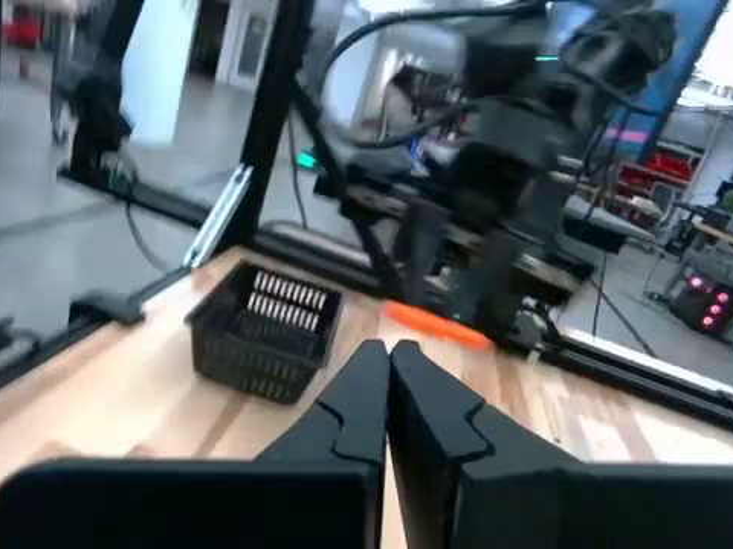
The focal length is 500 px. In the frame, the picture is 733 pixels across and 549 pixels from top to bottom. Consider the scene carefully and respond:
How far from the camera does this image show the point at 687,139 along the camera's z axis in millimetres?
4705

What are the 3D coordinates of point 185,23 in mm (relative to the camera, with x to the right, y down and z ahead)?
(-1377, -1909, 3696)

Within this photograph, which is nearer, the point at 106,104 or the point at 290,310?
the point at 290,310

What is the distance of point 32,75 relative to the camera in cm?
387.7

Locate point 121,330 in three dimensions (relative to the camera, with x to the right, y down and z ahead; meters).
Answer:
(-0.211, 0.048, 0.414)

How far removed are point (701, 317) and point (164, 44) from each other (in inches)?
190.86

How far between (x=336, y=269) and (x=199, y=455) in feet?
1.233

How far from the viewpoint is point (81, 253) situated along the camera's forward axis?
219.9 cm

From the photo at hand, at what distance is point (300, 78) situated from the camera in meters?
0.593

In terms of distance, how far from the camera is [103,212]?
2691 mm

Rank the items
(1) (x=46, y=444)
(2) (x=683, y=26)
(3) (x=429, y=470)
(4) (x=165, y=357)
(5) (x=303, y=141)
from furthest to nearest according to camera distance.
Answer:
(2) (x=683, y=26), (5) (x=303, y=141), (4) (x=165, y=357), (1) (x=46, y=444), (3) (x=429, y=470)

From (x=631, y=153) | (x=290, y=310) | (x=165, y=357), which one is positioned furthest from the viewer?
(x=631, y=153)

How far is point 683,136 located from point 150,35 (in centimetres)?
467.9

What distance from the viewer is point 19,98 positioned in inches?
161.62

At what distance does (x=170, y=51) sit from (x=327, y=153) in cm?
379.7

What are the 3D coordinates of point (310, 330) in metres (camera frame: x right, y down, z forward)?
(-0.058, 0.057, 0.511)

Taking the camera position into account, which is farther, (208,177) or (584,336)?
(208,177)

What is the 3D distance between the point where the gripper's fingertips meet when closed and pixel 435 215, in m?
0.234

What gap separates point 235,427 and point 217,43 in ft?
17.581

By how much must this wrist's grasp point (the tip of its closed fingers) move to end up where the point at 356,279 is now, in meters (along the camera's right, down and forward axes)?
(-0.018, -0.012, 0.551)

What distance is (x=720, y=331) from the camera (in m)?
4.260

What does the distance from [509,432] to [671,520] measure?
31mm

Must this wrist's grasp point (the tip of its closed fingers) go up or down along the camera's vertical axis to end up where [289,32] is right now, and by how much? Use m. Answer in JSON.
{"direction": "up", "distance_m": 0.301}

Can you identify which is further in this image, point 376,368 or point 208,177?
point 208,177

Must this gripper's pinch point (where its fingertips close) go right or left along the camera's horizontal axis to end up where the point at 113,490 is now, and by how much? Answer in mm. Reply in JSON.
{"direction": "left", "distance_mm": 22}

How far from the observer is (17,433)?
285 mm

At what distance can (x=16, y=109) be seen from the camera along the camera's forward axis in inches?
149.84
